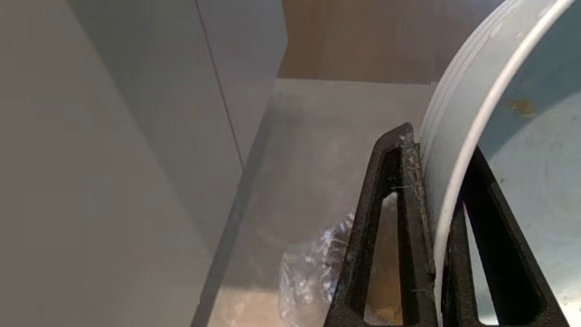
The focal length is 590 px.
Between the spot at pixel (310, 6) and the spot at pixel (228, 275), the one lying at greater depth is the spot at pixel (310, 6).
In the comparison between the spot at pixel (90, 285) and the spot at pixel (306, 37), the closer to the camera is the spot at pixel (90, 285).
Measured from the camera, the spot at pixel (187, 33) is 0.731 m away.
